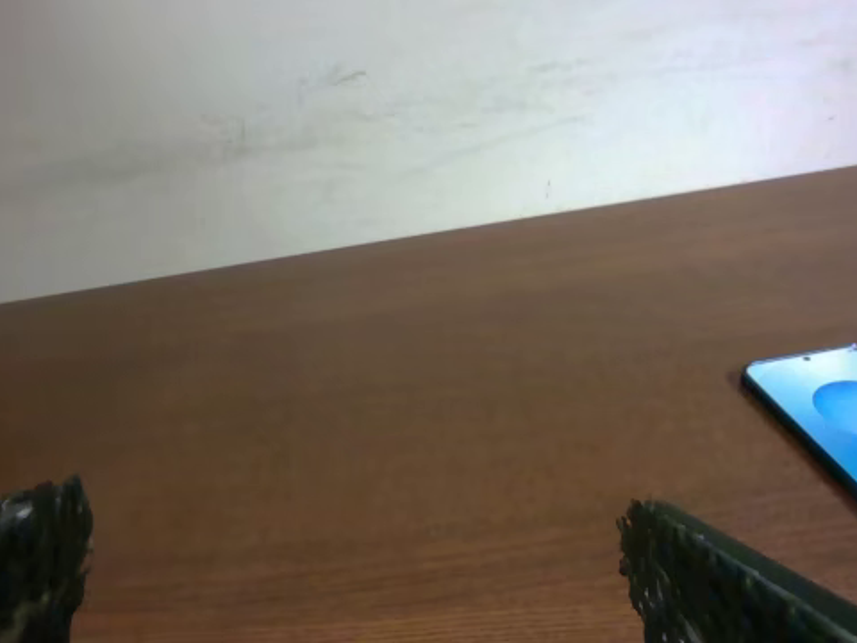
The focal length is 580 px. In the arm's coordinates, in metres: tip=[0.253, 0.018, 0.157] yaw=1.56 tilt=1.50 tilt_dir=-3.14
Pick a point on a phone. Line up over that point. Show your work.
Phone: pixel (856, 404)
Going straight down, the gripper lands: below the picture
Gap right in the picture: about 0.232 m
Gap up in the picture: about 0.178 m
Picture right, in the arm's axes = (cos(yaw), sin(yaw)) = (cos(1.56), sin(1.56)) = (0.011, 1.000)
Picture up, in the arm's axes = (-sin(yaw), cos(yaw)) = (-1.000, 0.011)
Move = gap right * picture right + gap up * picture up = 0.232 * (0.011, 1.000) + 0.178 * (-1.000, 0.011) = (-0.175, 0.234) m
Target = tip + move = (0.253, 0.018) + (-0.175, 0.234) = (0.078, 0.252) m
Length of the move = sqrt((-0.175)^2 + 0.234^2) = 0.292 m
Lined up before moving (within 0.02 m)? 0.292 >= 0.02, so no
